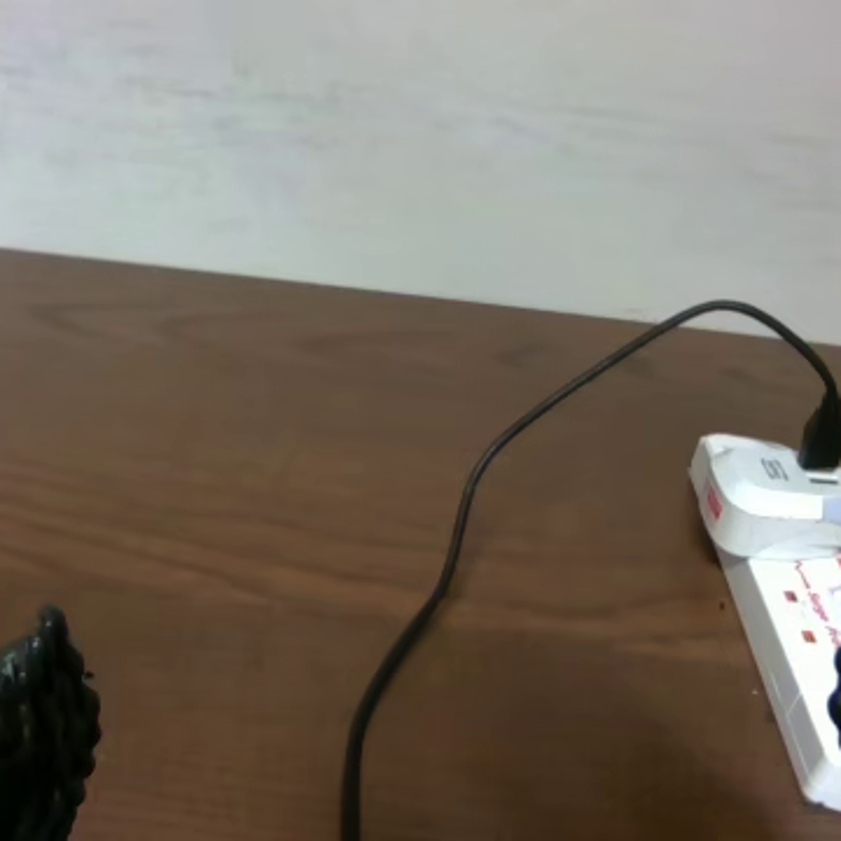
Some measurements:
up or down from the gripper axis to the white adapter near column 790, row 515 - Down
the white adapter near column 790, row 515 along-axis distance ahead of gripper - 8.2 inches
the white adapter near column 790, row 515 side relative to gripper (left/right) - Right
